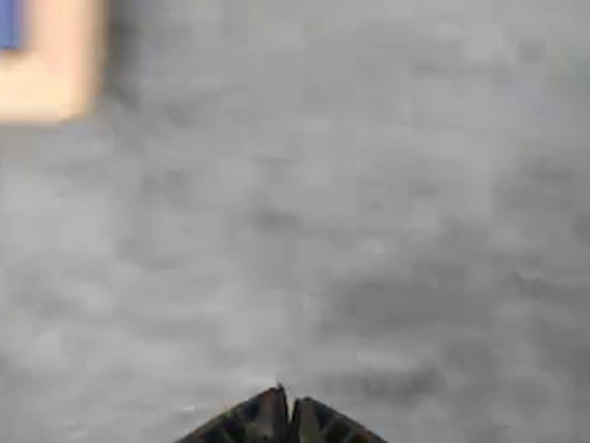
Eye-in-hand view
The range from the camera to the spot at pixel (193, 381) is 14.3 centimeters.
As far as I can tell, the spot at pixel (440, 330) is 14.1 centimeters from the camera.
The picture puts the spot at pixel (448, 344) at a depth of 14.1 centimeters.
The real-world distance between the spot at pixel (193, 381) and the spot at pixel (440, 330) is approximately 4.7 centimeters.
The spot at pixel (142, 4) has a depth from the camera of 13.7 centimeters.
